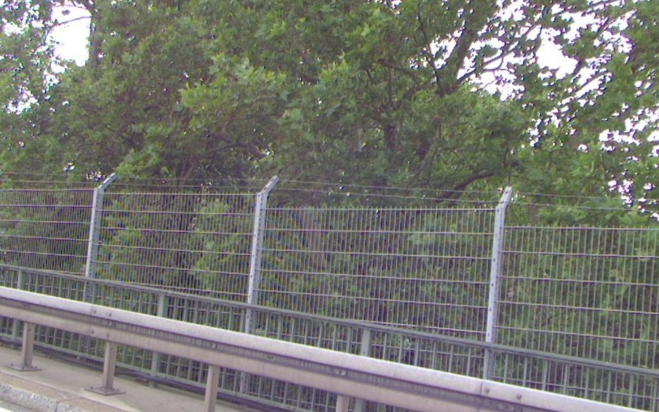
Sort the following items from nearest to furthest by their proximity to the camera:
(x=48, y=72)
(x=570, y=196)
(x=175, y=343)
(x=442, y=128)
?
(x=175, y=343) < (x=570, y=196) < (x=442, y=128) < (x=48, y=72)

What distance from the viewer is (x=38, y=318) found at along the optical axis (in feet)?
23.5

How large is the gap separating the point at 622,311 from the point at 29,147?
34.6 feet

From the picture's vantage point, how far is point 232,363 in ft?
18.9

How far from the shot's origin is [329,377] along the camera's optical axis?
5.26 metres

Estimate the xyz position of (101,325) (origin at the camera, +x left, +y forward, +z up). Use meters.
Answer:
(2.23, 6.74, -1.13)

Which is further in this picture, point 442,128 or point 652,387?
point 442,128

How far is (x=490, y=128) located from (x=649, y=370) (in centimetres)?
272

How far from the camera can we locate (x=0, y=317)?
7.53 metres

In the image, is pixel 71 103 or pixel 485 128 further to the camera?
pixel 71 103

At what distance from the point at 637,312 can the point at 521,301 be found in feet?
3.30

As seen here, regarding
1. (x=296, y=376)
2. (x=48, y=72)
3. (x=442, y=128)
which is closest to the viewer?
(x=296, y=376)

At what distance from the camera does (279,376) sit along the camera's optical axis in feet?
17.9

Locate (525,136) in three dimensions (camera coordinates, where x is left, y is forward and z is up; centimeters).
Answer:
(-226, 806, 75)

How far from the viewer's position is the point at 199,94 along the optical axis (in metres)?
8.53

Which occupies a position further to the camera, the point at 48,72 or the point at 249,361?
the point at 48,72

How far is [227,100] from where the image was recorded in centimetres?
916

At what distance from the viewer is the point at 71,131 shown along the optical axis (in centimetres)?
1261

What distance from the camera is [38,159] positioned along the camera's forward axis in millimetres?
13262

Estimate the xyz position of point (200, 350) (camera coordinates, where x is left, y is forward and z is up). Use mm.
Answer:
(1125, 5977, -1214)

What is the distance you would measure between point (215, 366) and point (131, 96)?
7.53 meters

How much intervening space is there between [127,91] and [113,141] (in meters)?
1.76

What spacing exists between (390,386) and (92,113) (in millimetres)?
9267
